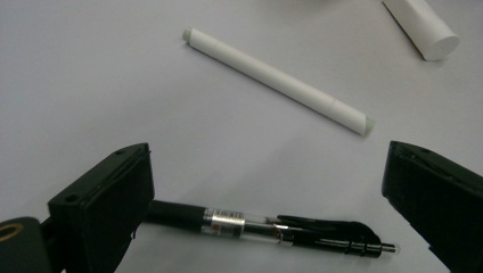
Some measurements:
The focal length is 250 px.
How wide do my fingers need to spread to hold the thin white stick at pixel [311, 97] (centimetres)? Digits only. 1.2
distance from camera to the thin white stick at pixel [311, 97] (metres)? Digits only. 0.160
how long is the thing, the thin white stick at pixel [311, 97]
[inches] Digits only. 5.6
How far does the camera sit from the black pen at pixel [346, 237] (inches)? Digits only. 4.6
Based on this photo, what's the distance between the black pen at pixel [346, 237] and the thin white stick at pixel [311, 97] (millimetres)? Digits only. 86
